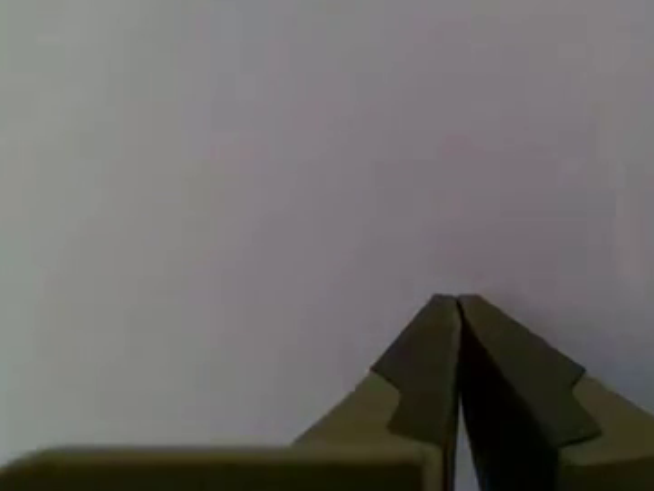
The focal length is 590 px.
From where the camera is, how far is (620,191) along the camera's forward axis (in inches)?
4.03

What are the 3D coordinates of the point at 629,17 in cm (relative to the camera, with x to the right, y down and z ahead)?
(5.8, -4.4, 10.6)

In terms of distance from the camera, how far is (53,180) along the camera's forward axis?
0.158 meters

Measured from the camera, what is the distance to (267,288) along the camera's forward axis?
5.09 inches

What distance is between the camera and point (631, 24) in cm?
10.5

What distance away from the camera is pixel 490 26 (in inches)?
4.63

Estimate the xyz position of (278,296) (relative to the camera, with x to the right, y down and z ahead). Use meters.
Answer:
(-0.010, 0.011, 0.128)

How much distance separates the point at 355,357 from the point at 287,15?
0.080 meters

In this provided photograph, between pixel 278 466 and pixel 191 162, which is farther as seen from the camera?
pixel 191 162

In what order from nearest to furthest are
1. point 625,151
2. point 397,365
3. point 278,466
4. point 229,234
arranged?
point 278,466 < point 397,365 < point 625,151 < point 229,234

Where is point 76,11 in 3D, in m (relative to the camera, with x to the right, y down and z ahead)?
(-0.064, -0.061, 0.161)

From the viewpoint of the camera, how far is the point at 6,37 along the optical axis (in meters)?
0.170

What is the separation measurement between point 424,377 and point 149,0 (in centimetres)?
12.6

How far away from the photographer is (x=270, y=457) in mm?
36

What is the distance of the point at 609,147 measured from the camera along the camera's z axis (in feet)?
0.342

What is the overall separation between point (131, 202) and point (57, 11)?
5.8 cm

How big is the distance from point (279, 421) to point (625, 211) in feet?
0.263

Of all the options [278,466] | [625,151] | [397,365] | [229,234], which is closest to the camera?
[278,466]

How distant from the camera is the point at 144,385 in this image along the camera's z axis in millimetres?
141

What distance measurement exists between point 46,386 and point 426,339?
110 millimetres

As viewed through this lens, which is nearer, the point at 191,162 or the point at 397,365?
the point at 397,365

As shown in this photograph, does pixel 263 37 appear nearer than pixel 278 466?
No

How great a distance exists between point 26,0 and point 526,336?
0.160 m
